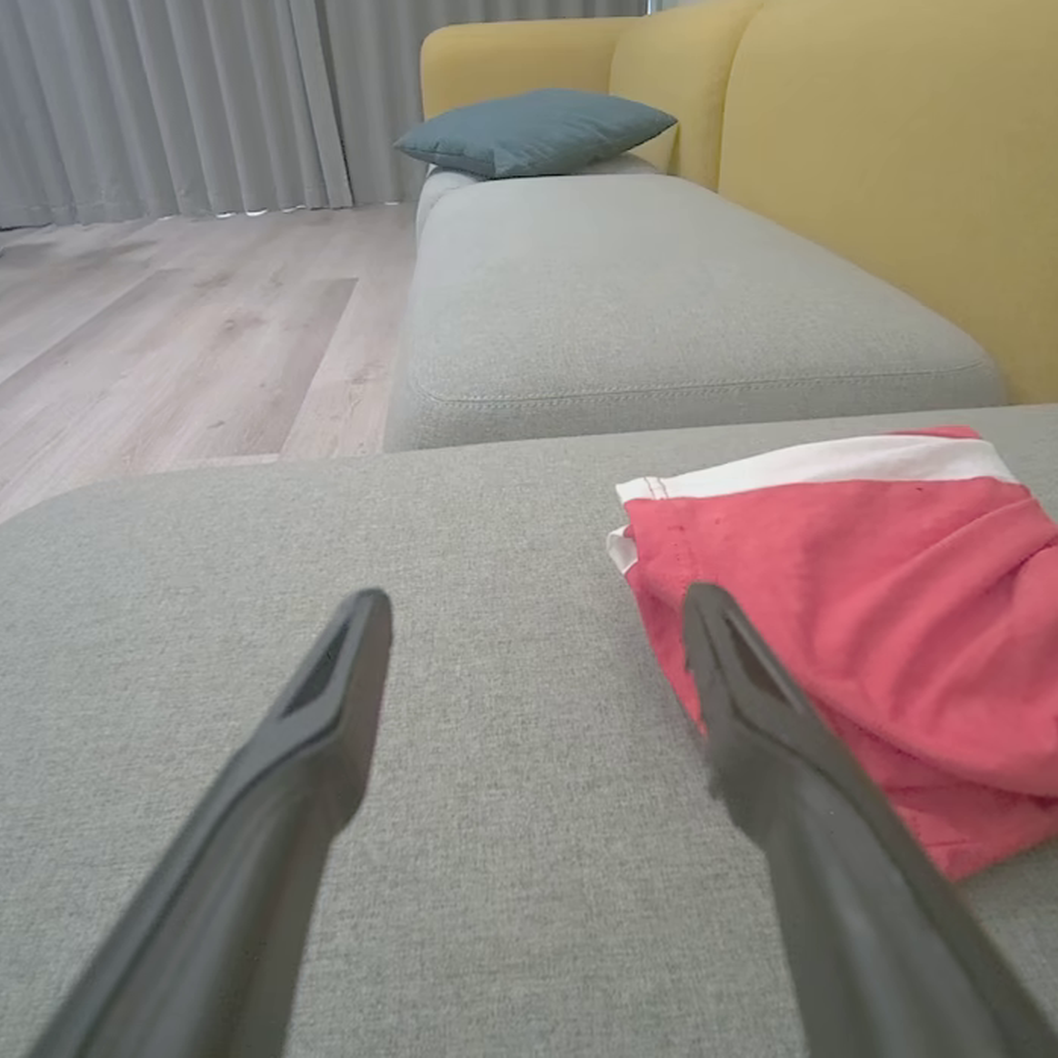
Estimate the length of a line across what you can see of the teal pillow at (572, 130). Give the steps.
True size ≈ 65.4 cm
Opposite edges: (397, 142), (674, 124)
Size in pixels = √((674 - 397)² + (142 - 124)²) = 278 px
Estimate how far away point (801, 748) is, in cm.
7.5
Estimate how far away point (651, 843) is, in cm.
21.7
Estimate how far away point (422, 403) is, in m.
0.644
